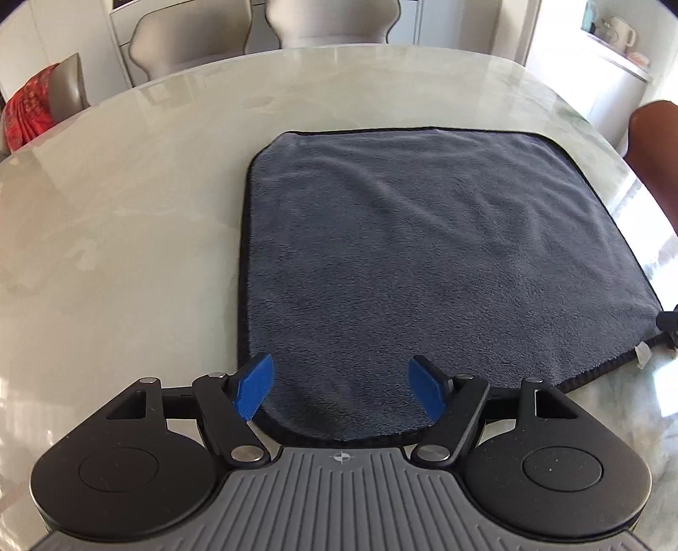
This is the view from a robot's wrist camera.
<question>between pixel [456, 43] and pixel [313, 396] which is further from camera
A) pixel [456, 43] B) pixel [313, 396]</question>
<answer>A)</answer>
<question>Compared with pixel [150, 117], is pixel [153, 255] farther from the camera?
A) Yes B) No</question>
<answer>B)</answer>
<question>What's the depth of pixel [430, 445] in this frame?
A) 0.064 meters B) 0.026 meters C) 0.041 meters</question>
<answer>A)</answer>
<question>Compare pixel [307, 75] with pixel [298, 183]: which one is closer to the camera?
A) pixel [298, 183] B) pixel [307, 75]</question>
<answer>A)</answer>
